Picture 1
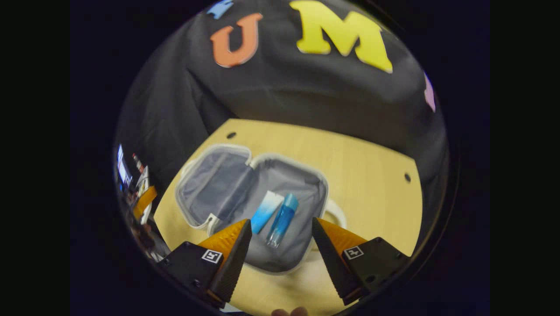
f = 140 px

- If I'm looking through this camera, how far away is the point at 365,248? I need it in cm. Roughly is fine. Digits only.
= 7
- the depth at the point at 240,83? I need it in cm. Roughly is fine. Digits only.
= 52
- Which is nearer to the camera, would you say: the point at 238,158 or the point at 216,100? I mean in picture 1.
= point at 238,158
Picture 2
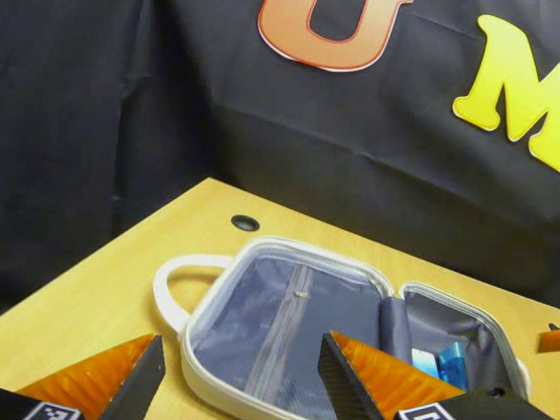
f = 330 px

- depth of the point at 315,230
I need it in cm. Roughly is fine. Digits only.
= 63
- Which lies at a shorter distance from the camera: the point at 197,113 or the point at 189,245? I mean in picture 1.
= point at 189,245
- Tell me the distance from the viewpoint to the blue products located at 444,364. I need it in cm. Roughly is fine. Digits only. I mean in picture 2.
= 36
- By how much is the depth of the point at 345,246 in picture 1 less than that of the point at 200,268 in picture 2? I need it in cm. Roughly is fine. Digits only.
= 30
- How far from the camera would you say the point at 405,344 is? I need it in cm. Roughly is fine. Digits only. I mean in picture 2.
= 29
